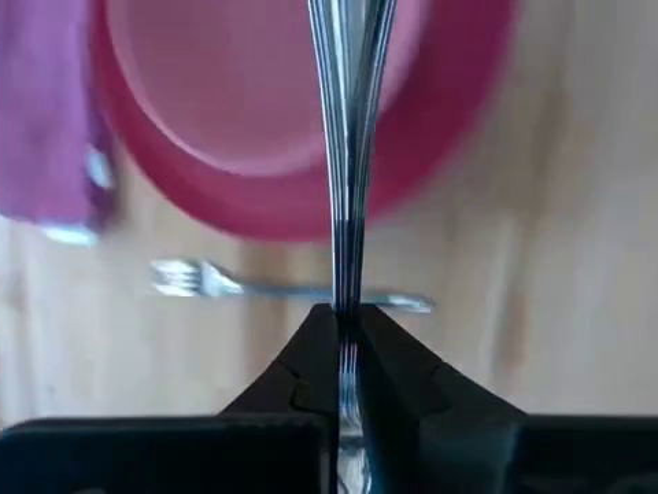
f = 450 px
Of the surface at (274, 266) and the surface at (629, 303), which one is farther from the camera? the surface at (274, 266)
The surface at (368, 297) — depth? 29.0 centimeters
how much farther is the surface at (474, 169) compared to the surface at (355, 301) 15.3 centimeters
